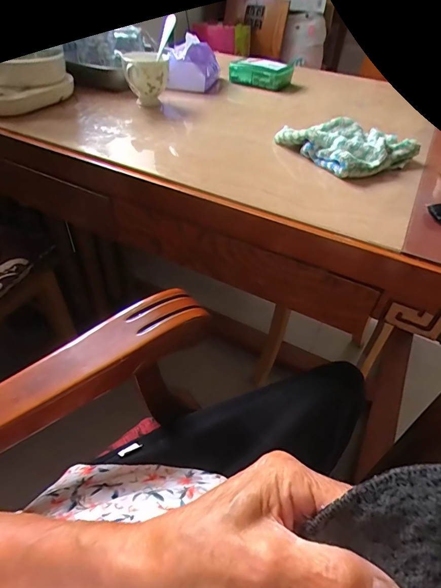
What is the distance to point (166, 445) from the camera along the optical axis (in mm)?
426

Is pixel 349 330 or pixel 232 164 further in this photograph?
pixel 232 164

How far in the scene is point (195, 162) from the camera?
0.491m

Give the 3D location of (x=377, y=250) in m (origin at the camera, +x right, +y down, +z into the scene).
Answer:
(0.169, -0.047, 0.379)

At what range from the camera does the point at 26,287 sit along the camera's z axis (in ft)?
2.317

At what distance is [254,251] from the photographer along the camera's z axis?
18.02 inches

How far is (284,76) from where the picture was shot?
80.0cm

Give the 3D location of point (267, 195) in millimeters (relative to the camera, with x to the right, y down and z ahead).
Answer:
(61, -126, 453)

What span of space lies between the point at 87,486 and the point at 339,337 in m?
1.085

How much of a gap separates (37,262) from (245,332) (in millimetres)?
546

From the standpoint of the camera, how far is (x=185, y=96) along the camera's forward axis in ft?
2.530

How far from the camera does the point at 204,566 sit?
0.157 m

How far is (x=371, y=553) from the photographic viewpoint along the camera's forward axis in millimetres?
158

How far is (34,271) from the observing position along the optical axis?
71.3 cm

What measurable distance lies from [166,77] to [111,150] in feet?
0.654

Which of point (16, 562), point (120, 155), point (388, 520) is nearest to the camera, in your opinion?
point (388, 520)

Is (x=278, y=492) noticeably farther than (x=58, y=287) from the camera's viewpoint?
No

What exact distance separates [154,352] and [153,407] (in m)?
0.113

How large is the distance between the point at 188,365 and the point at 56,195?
1.781ft

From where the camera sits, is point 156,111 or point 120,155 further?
point 156,111

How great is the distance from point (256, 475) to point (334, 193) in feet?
1.289

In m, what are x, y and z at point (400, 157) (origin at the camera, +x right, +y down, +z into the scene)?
(0.262, -0.198, 0.515)

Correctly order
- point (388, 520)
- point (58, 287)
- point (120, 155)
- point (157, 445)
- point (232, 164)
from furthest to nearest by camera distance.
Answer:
point (58, 287)
point (120, 155)
point (232, 164)
point (157, 445)
point (388, 520)
